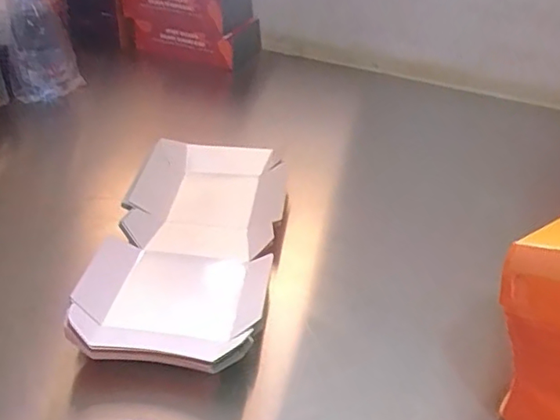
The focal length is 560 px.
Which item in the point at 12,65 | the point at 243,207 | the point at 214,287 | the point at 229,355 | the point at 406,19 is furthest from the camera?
the point at 406,19

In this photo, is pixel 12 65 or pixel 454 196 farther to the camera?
pixel 454 196

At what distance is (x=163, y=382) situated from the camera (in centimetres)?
44.7

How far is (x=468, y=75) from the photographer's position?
3.038 ft

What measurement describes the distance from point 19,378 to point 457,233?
0.830 m

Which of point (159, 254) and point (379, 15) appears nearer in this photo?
point (159, 254)

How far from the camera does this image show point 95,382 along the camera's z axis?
0.450 meters

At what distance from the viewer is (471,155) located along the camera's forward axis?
3.295ft

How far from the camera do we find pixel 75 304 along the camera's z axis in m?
0.461

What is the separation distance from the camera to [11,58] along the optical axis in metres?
0.844

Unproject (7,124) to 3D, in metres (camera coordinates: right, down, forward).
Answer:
(-0.396, -0.125, 0.814)

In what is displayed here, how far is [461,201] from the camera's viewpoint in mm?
1051

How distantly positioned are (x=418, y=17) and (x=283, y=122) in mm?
291

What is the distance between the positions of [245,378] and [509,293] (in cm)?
21.3

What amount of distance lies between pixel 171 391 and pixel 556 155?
0.755m

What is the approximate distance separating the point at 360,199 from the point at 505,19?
435 millimetres

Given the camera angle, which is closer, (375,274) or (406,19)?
(406,19)

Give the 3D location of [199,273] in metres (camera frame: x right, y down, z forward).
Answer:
(-0.078, 0.061, 0.540)

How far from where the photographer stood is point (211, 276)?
53.5 centimetres

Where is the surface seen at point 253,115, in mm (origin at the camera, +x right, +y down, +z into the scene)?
(-47, -167, 992)

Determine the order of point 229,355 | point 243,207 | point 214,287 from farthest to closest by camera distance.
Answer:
point 243,207 > point 214,287 > point 229,355

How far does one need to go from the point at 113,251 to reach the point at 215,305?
0.351 feet

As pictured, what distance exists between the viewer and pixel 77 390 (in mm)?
447
